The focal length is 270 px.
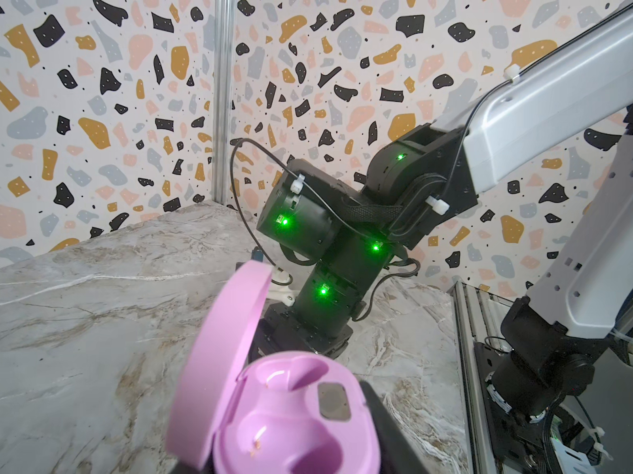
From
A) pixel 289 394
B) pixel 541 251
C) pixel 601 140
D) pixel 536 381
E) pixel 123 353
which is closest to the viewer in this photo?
pixel 289 394

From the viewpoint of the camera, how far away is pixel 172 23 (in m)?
0.57

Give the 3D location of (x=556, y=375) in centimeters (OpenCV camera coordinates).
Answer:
(28.2, 15.4, 32.8)

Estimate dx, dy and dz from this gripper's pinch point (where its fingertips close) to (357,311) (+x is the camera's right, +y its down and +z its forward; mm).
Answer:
(46, 12, 164)

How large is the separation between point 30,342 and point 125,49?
1.638ft

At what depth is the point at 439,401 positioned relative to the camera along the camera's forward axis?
1.220 ft

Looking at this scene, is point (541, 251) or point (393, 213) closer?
point (393, 213)

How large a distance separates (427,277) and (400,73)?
1.531ft

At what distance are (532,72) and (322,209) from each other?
7.20 inches

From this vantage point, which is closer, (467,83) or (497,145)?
(497,145)

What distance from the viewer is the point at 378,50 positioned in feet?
2.01

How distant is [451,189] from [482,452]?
12.36 inches

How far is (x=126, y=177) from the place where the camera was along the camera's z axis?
0.57 m

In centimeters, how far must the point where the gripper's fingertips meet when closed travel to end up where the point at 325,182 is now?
15.6

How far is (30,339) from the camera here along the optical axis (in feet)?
0.98

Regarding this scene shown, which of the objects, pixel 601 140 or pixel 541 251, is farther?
pixel 541 251

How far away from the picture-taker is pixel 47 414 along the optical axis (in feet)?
0.78

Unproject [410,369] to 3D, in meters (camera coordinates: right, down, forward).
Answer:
(0.142, 0.191, 0.408)

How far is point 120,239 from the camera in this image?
0.53 meters

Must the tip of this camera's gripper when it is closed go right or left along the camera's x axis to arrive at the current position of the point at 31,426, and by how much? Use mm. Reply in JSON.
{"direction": "left", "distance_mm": 271}

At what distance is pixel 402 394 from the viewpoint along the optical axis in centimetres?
36.7

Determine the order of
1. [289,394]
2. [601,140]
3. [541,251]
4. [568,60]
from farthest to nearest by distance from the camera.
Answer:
[541,251] → [601,140] → [568,60] → [289,394]

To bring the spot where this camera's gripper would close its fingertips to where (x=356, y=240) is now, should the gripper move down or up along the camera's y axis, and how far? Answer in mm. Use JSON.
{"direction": "up", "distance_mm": 52}

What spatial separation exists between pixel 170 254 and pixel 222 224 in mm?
179

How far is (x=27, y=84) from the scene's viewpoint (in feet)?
1.25

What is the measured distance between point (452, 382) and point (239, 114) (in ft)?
2.54

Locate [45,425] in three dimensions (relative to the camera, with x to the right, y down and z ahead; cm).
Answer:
(-26.8, 17.4, 23.1)
